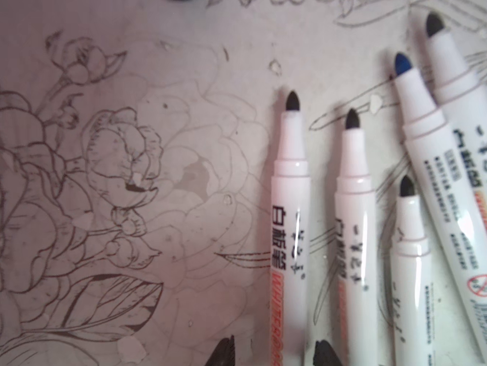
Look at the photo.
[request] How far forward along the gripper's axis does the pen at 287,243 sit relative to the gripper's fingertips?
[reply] 0.3 inches.
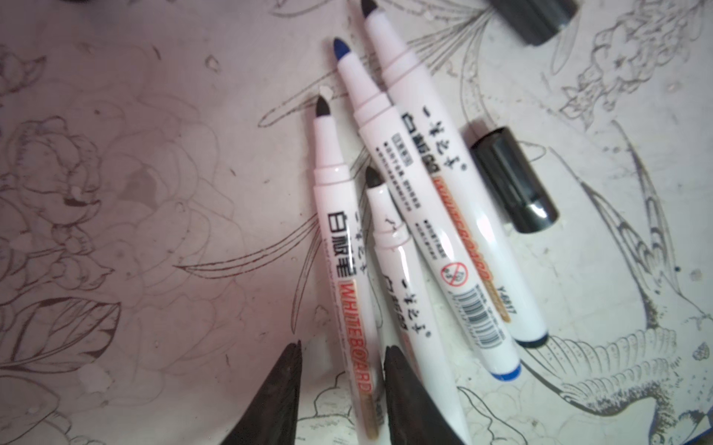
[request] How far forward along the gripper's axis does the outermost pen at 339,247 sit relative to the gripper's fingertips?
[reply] 0.3 inches.
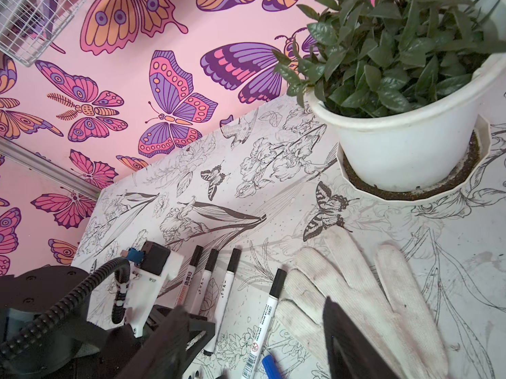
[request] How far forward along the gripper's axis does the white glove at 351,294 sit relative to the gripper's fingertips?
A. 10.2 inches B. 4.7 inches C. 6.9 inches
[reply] B
